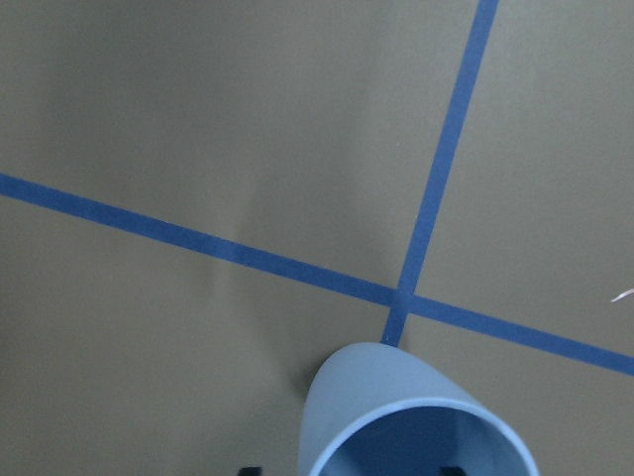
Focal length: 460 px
Prompt: For the log: distance between the spot at pixel (203,454) and the spot at pixel (400,90)? In cm, please. A rough figure will do.
Response: 22 centimeters

Prompt: Please estimate how far the spot at pixel (412,332) lies from the spot at pixel (212,128). In cm, please. A rough figure will do.
Response: 15 centimeters

Prompt: Estimate the distance from the camera to the spot at pixel (180,183). In cm, please. A rough figure will do.
Response: 23 centimeters

Prompt: How far does the camera sit from the spot at pixel (412,332)? In cm, please. A rough figure will do.
Response: 25 centimeters

